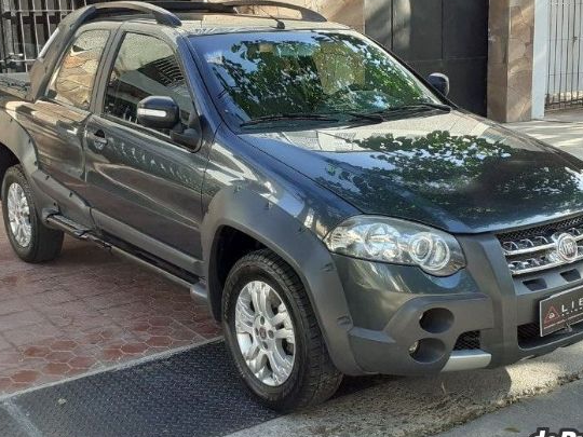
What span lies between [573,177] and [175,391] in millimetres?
2239

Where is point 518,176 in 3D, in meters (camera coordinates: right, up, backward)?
(1.07, 0.20, -3.97)

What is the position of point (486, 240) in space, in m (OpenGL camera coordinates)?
(0.81, -0.09, -3.52)

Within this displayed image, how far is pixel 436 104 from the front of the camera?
5.09 metres

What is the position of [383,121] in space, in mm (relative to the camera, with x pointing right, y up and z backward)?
(501, 528, -4592)

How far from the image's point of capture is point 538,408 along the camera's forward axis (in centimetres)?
407

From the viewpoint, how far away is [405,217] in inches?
139

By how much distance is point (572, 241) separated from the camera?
3777 mm

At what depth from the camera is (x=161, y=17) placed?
4941mm

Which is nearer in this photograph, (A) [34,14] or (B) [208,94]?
(B) [208,94]

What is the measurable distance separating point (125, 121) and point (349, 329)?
2.13m

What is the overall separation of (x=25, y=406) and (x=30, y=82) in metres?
2.88

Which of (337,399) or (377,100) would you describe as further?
(377,100)

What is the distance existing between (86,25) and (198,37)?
1.39 m

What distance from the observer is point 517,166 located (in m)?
4.09

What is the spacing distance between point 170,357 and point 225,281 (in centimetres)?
67

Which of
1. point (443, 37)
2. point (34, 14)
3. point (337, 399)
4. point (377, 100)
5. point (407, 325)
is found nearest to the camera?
point (407, 325)

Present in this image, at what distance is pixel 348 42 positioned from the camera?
5264 mm

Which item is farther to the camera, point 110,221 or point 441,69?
point 441,69

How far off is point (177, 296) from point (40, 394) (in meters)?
1.55

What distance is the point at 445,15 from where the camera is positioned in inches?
485

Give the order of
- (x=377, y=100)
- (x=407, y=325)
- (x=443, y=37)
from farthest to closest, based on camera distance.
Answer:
(x=443, y=37), (x=377, y=100), (x=407, y=325)

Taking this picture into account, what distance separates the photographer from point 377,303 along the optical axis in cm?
347
